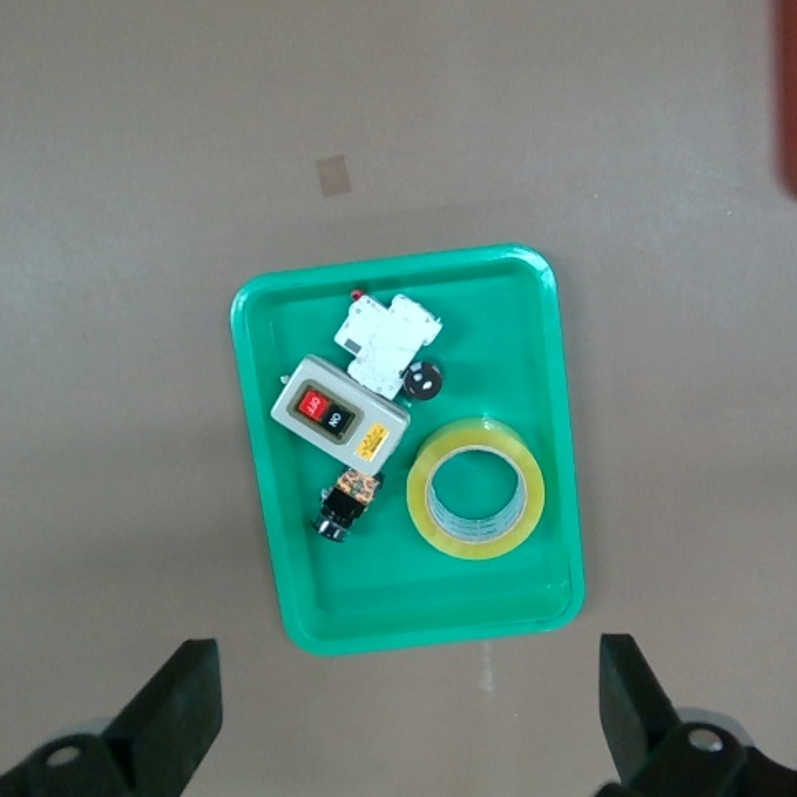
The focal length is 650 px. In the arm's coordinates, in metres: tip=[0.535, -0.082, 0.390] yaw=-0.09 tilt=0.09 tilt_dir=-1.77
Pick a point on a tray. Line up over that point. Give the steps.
Tray: pixel (417, 623)
Going straight down, the gripper lands at: (446, 395)
Error right in the image: about -0.030 m
Error up in the image: about -0.202 m
Image right, in the arm's axes = (cos(yaw), sin(yaw)) = (cos(-0.09), sin(-0.09)) = (0.996, -0.090)
Image up, in the arm's axes = (-sin(yaw), cos(yaw)) = (0.090, 0.996)
Move = error right * image right + error up * image up = -0.030 * (0.996, -0.090) + (-0.202) * (0.090, 0.996) = (-0.048, -0.198) m
Goal = tip + move = (0.535, -0.082) + (-0.048, -0.198) = (0.487, -0.280) m
Length of the move = sqrt((-0.048)^2 + (-0.198)^2) = 0.204 m
Already lined up (within 0.02 m)? 0.204 >= 0.02, so no
